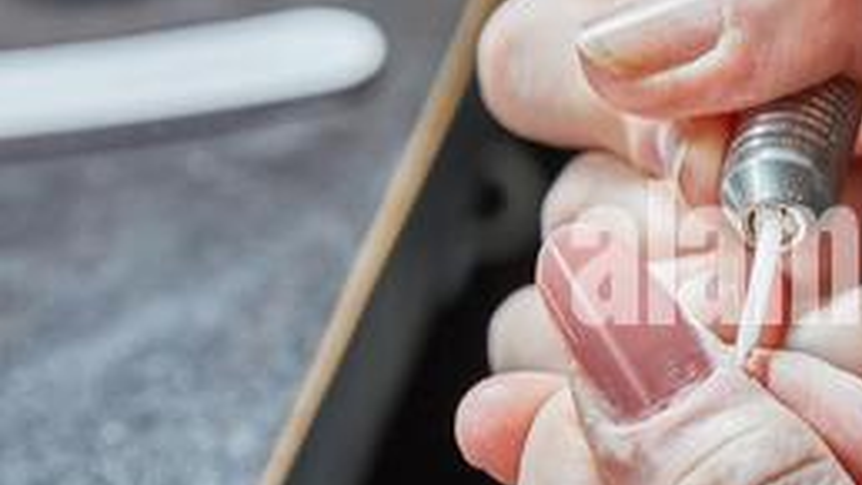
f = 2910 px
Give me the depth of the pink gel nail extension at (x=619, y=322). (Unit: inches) Approximately 11.4 inches.
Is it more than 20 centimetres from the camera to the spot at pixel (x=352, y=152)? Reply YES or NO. YES
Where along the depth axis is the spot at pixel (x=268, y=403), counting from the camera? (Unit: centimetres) Its depth is about 35.5 centimetres.
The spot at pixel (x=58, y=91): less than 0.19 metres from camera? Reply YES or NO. NO
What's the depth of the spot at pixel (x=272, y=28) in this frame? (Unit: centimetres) I'd estimate 41.4 centimetres.
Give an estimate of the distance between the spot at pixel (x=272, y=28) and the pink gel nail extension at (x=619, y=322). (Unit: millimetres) roughly 143 millimetres
